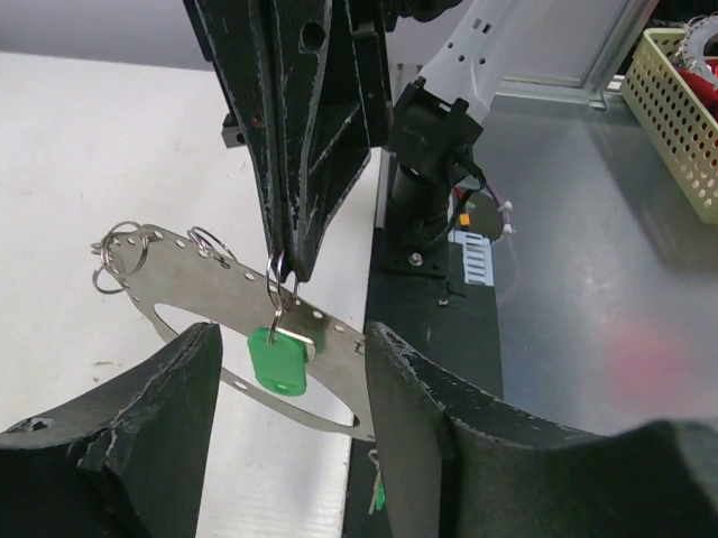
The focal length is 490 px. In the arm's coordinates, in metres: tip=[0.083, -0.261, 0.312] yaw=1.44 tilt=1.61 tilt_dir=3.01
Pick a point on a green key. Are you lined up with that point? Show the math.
Green key: at (277, 358)
Spot straight below the gripper: below the image
Error right in the image ≈ -0.005 m
Error up in the image ≈ 0.024 m
Image right, in the arm's axes = (cos(yaw), sin(yaw)) = (cos(1.44), sin(1.44)) = (0.130, 0.991)
Image up, in the arm's axes = (-sin(yaw), cos(yaw)) = (-0.991, 0.130)
Move = error right × image right + error up × image up = -0.005 × (0.130, 0.991) + 0.024 × (-0.991, 0.130) = (-0.024, -0.002) m
New position = tip + move = (0.083, -0.261) + (-0.024, -0.002) = (0.059, -0.263) m
Distance to move = √((-0.024)² + (-0.002)²) = 0.024 m
Lined up (within 0.02 m)? 0.024 ≥ 0.02, so no
